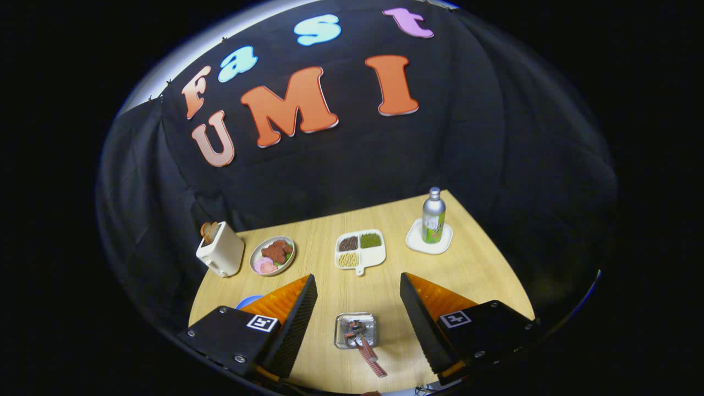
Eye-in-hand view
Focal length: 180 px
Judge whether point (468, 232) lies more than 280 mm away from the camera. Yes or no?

yes

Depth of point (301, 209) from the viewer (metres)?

Point (301, 209) sits about 0.86 m away.

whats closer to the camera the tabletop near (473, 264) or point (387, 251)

The tabletop near (473, 264) is the nearer one.

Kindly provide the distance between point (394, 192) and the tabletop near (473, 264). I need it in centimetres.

About 50 cm apart.

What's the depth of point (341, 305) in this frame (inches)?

15 in or so.

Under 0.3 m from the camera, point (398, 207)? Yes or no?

no

